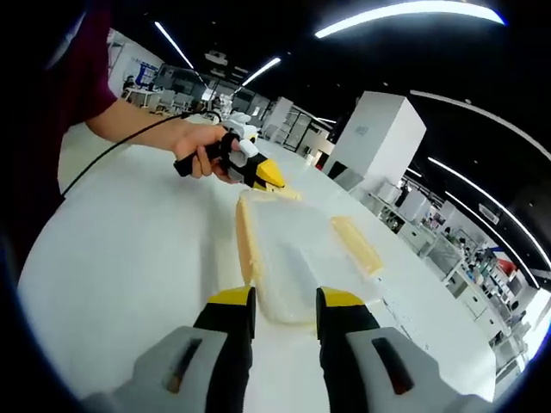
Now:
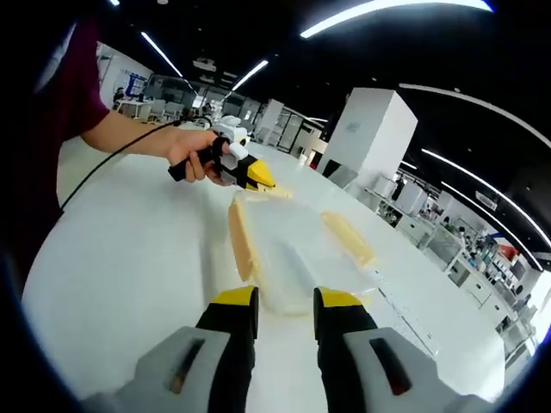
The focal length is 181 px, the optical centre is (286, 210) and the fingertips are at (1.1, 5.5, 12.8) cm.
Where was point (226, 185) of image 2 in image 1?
[233, 183]
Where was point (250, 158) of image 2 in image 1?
[260, 157]
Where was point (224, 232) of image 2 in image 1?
[229, 231]
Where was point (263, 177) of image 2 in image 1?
[272, 177]
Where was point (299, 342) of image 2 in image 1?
[297, 350]
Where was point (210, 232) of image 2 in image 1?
[214, 231]
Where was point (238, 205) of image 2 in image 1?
[243, 204]
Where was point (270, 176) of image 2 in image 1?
[280, 176]
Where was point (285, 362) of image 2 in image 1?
[282, 368]
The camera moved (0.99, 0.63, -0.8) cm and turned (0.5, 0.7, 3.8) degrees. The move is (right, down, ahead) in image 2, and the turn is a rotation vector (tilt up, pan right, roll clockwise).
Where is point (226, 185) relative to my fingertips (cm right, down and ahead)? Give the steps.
Match in image 1: (233, 183)
Lens distortion: small
With the camera's turn undone = (233, 183) rotated by (-0.5, -0.7, -3.8) degrees = (229, 188)
Shift in x = 229 − 226 = 3 px, too small to triangulate
Depth ≈ 32.5 cm
Right of the camera ≈ -11.2 cm
Down from the camera ≈ -4.7 cm
From the fingertips = (right, down, depth) − fingertips = (-11.2, -4.7, 32.5) − (1.1, 5.5, 12.8) = (-12.3, -10.2, 19.7) cm
Between the fingers? no
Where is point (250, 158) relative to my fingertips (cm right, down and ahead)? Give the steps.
Match in image 1: (260, 157)
Lens distortion: small
With the camera's turn undone = (260, 157) rotated by (-0.5, -0.7, -3.8) degrees = (254, 161)
Shift in x = 254 − 250 = 4 px, too small to triangulate
Depth ≈ 28.6 cm
Right of the camera ≈ -5.8 cm
Down from the camera ≈ -8.6 cm
From the fingertips = (right, down, depth) − fingertips = (-5.8, -8.6, 28.6) − (1.1, 5.5, 12.8) = (-6.9, -14.1, 15.8) cm
Between the fingers? no
